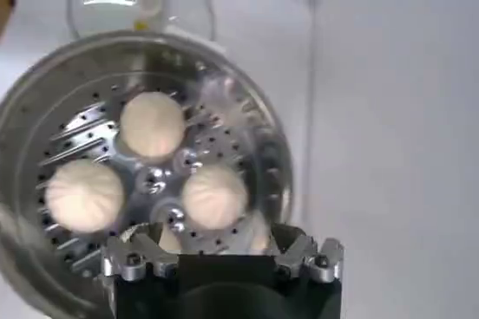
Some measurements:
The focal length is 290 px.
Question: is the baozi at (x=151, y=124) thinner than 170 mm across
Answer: yes

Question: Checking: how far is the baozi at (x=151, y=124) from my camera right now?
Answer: Its depth is about 32.5 cm.

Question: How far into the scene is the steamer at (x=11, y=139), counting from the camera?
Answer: Roughly 27.9 cm.

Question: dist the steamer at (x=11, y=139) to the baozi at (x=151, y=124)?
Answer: Best guess: 13.8 cm.

